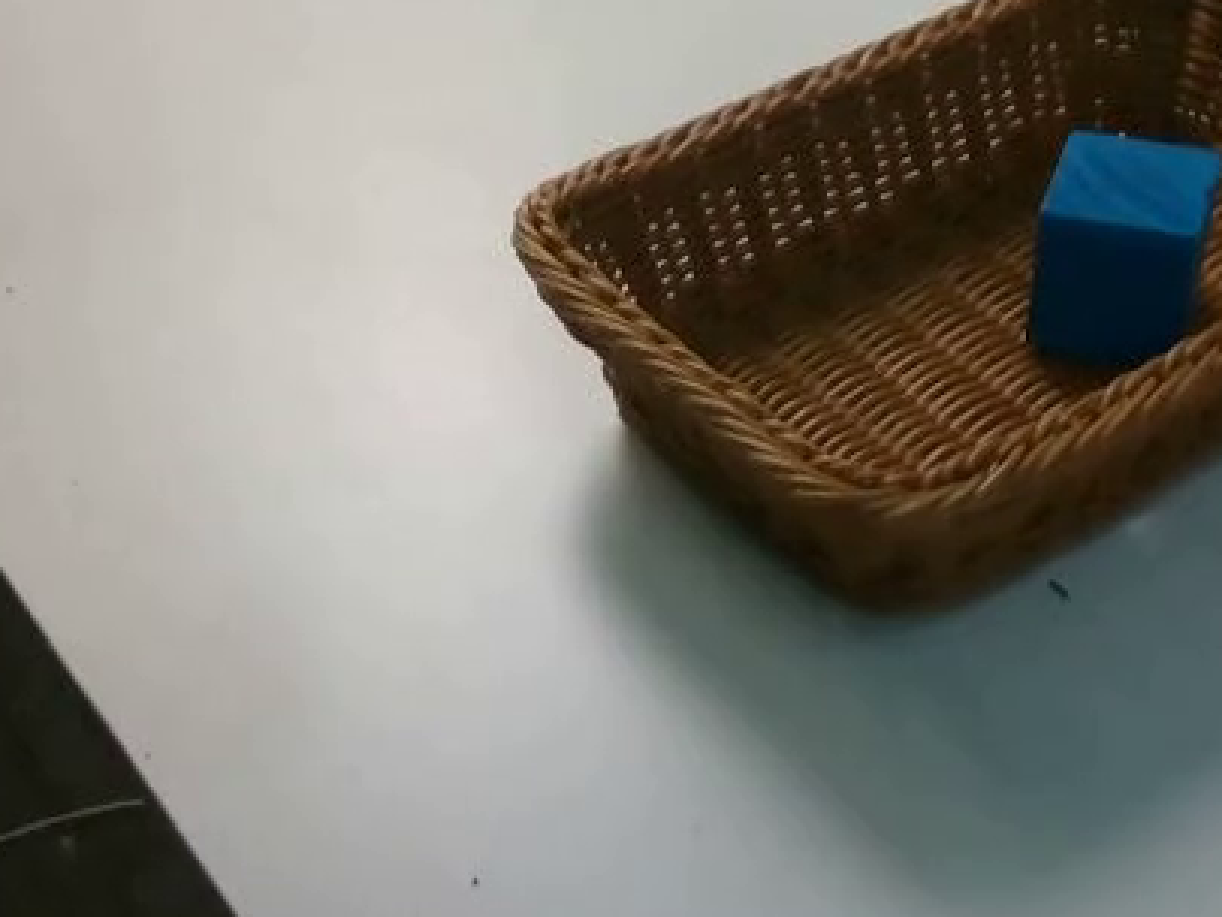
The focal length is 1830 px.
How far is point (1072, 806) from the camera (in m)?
0.492
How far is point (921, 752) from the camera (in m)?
0.505
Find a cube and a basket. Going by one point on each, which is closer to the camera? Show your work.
Cube: pixel (1123, 239), depth: about 57.0 cm
Basket: pixel (1024, 276), depth: about 64.2 cm
Depths: 57.0 < 64.2
Closer: cube
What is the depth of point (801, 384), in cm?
60.1
